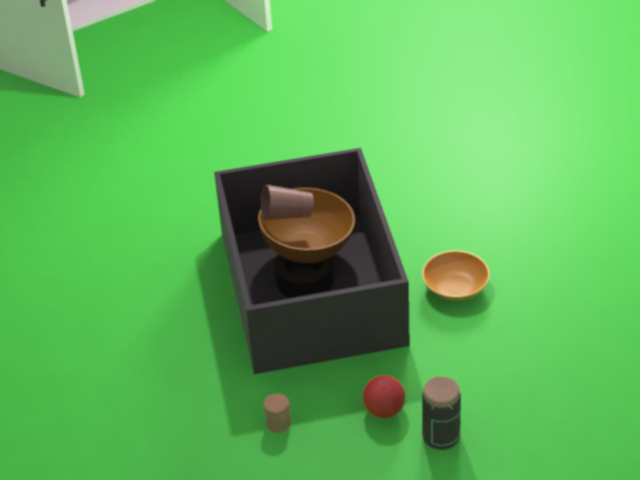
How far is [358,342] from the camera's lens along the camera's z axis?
9.424ft

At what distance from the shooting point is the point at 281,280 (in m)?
2.997

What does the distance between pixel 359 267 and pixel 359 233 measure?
0.101 meters

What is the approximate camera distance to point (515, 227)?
3137 millimetres

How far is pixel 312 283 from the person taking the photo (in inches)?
117.30

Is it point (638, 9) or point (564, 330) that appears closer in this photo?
point (564, 330)

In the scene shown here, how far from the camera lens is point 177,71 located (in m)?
3.591

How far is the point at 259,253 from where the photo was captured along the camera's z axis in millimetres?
3113

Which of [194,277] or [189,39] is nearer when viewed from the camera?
[194,277]

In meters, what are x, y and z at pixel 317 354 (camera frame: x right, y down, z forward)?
(-0.005, 0.214, 2.872)

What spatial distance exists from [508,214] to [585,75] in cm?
51.2

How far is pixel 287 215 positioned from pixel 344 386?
1.187 ft

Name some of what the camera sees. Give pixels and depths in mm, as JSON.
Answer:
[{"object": "bowl", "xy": [455, 275], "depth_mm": 3036}, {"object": "cylinder", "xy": [277, 413], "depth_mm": 2729}]

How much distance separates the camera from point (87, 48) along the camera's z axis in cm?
367.8

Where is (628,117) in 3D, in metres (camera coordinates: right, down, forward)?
(0.679, -0.269, 3.381)

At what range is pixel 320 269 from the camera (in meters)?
3.000

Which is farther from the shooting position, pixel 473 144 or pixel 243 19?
pixel 243 19

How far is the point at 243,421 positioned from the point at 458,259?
56.6 centimetres
